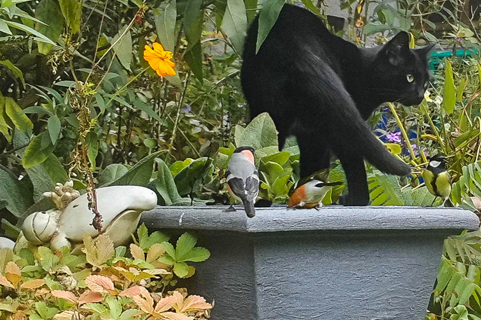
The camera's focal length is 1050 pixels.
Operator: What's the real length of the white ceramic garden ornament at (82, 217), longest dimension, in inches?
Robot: Probably 7.6 inches.
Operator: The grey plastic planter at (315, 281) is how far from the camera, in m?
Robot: It's roughly 1.481 meters from the lens.
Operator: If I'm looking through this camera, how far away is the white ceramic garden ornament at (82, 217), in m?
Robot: 1.461 meters.
